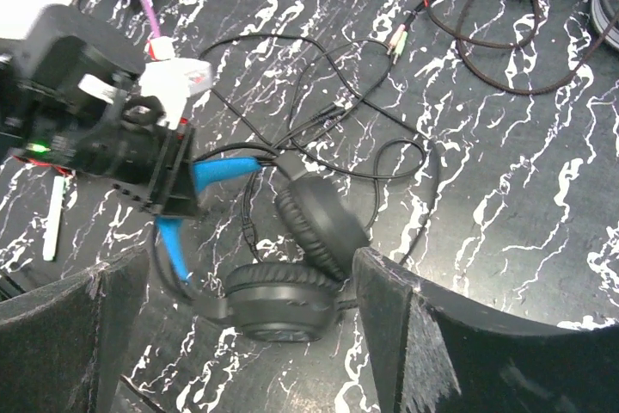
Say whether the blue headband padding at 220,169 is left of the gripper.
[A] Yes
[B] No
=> A
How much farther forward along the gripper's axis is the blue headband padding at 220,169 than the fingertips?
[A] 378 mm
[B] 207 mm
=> B
